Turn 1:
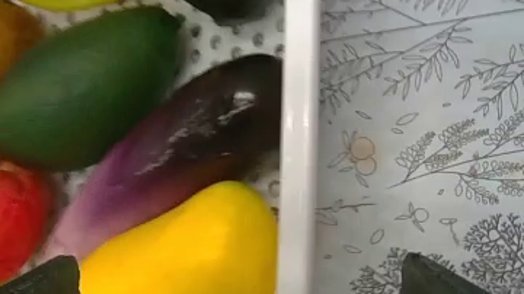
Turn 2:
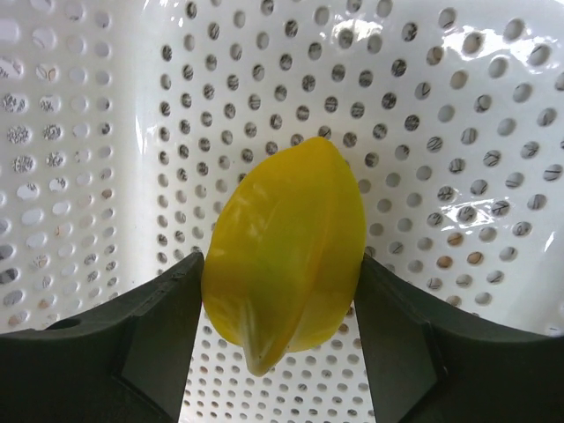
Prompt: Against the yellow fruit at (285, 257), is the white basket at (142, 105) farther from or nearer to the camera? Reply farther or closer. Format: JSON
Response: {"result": "farther"}

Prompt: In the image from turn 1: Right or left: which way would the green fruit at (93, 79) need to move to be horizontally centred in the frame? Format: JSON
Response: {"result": "right"}

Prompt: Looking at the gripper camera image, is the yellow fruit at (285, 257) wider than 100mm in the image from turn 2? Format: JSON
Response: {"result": false}

